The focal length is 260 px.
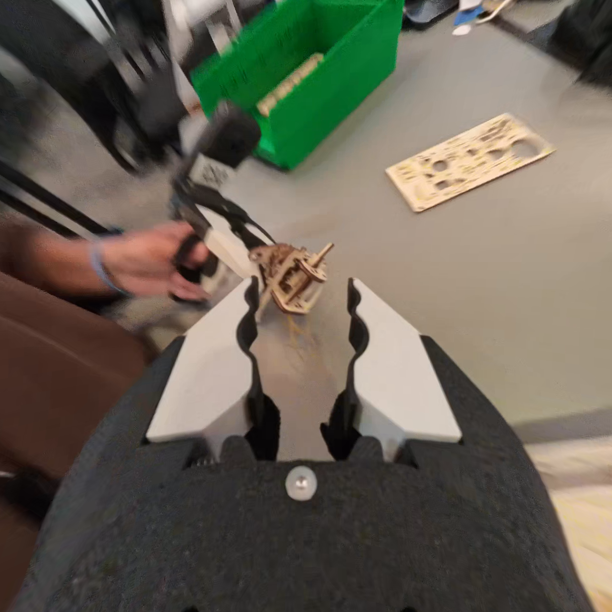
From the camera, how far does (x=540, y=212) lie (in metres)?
0.28

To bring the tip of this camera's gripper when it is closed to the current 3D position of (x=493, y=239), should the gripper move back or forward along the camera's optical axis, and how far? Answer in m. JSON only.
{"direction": "forward", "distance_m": 0.135}

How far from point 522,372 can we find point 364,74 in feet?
1.54

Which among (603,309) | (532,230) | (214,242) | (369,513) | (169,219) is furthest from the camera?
(169,219)

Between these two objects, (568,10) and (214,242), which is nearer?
(214,242)

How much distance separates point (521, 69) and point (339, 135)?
0.27 m

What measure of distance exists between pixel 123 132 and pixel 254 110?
83.4 centimetres

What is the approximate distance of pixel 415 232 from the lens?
1.047 feet

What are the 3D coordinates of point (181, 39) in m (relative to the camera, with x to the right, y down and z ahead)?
(-0.367, -0.785, 0.755)

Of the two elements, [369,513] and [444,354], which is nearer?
[369,513]

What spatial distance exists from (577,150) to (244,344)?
440 millimetres

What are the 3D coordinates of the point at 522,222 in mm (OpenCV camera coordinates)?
(240, -92, 284)

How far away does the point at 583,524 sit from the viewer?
17.8 centimetres

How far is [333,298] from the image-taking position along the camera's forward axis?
0.32 meters

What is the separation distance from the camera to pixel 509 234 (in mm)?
284

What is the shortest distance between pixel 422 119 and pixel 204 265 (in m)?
0.39

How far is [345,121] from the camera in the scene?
0.44 meters

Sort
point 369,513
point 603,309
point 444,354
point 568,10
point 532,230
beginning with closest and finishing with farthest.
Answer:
point 369,513 → point 444,354 → point 603,309 → point 532,230 → point 568,10

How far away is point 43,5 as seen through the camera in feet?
2.86

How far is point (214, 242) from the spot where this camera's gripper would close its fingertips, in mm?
96

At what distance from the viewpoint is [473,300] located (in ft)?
0.88

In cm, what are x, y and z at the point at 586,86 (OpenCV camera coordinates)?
(35.8, -27.9, 32.7)

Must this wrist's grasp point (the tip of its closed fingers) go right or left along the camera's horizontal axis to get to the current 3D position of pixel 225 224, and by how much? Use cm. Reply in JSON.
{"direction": "left", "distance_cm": 7.1}

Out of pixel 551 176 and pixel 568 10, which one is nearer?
pixel 551 176

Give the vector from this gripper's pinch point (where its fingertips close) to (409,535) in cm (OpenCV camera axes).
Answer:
(1.8, 5.4, -10.9)

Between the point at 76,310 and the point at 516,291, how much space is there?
1.548ft

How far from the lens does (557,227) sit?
0.894 ft
